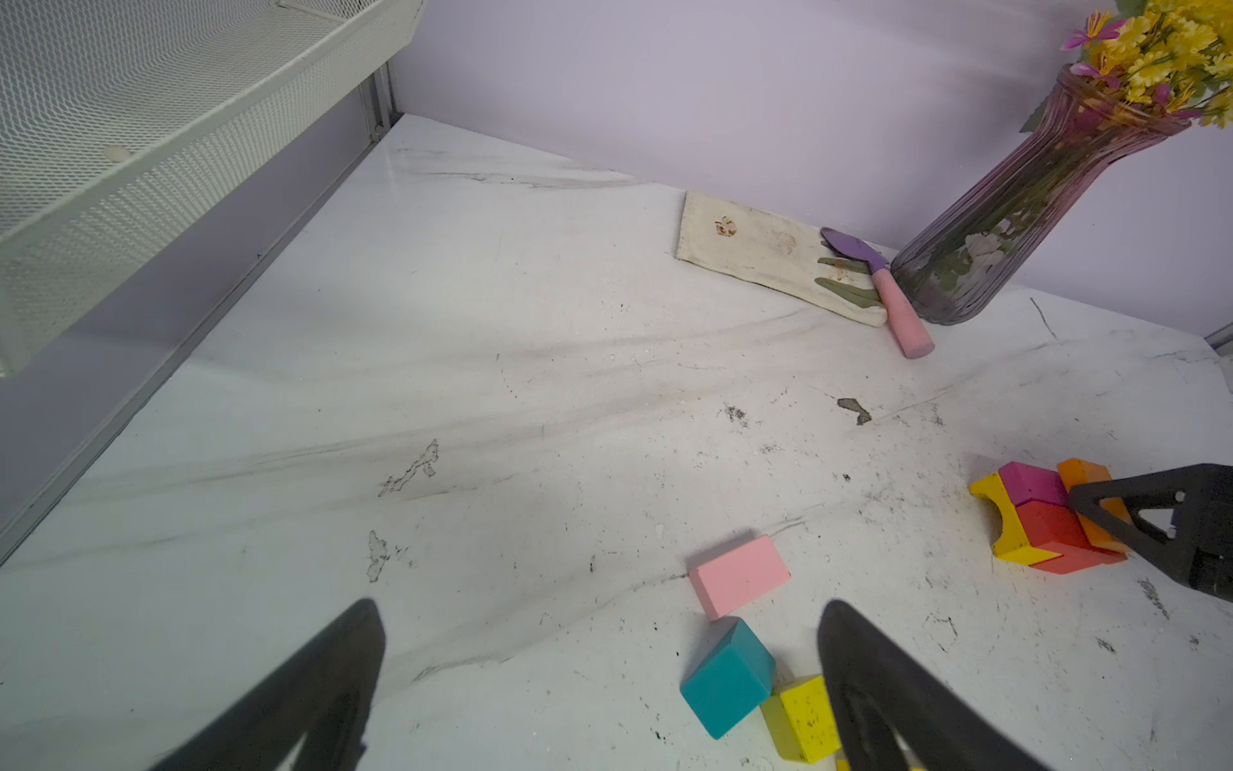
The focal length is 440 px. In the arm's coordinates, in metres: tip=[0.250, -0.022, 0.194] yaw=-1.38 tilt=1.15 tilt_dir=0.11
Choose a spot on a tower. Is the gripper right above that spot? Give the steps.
Tower: at (1041, 514)
Spot straight below the gripper: (540, 704)
Offset right in the picture ≈ 0.351 m
Offset up in the picture ≈ 0.102 m
Picture right, in the arm's axes = (cos(yaw), sin(yaw)) = (cos(-1.38), sin(-1.38)) = (0.190, -0.982)
Picture up, in the arm's axes = (-sin(yaw), cos(yaw)) = (0.982, 0.190)
Move = offset right × picture right + offset up × picture up = 0.351 × (0.190, -0.982) + 0.102 × (0.982, 0.190) = (0.167, -0.325) m
Goal = tip + move = (0.250, -0.022) + (0.167, -0.325) = (0.417, -0.347) m
Distance to move = √(0.167² + (-0.325)²) = 0.365 m
Lined up (within 0.02 m)? 0.365 ≥ 0.02, so no
